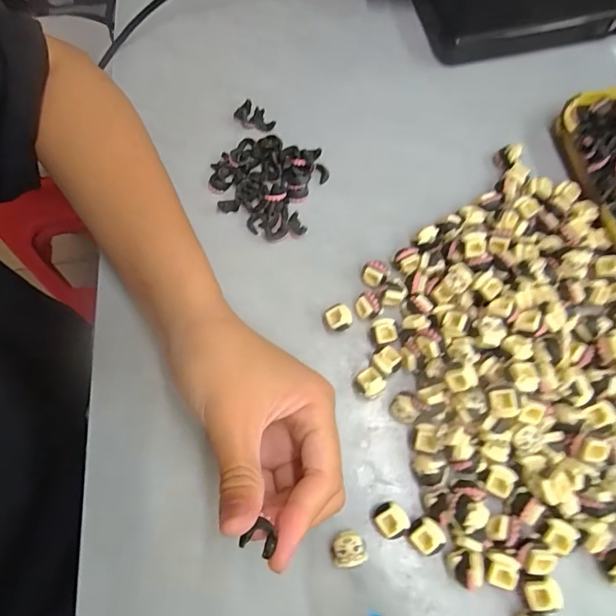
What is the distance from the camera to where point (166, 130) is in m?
0.333

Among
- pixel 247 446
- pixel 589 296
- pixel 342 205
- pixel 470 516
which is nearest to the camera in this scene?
pixel 247 446

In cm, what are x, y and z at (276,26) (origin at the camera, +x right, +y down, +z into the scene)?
(-2.8, -24.4, 38.0)

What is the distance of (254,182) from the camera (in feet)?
1.019

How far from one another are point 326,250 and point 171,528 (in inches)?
7.42

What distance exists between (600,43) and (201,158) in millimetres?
333

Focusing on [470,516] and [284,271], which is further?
[284,271]

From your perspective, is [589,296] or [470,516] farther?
[589,296]

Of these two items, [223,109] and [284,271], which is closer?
[284,271]

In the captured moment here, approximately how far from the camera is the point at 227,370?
0.211m

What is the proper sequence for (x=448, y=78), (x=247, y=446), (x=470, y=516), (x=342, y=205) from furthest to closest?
(x=448, y=78) > (x=342, y=205) > (x=470, y=516) > (x=247, y=446)

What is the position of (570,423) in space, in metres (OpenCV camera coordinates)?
(0.138, 0.060, 0.250)

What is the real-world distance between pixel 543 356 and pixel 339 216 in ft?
0.497

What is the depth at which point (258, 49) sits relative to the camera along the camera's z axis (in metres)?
0.370

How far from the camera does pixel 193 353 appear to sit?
0.693ft

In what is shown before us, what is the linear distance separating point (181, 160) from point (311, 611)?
0.950 feet

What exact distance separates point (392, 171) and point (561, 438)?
0.195 metres

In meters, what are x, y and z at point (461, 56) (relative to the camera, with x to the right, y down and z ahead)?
(0.119, -0.197, 0.352)

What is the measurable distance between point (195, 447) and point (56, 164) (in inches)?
7.61

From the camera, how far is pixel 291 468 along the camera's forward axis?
23.4 centimetres

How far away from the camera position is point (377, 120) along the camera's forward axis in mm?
337

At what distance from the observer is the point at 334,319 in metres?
0.272

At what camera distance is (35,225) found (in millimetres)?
671
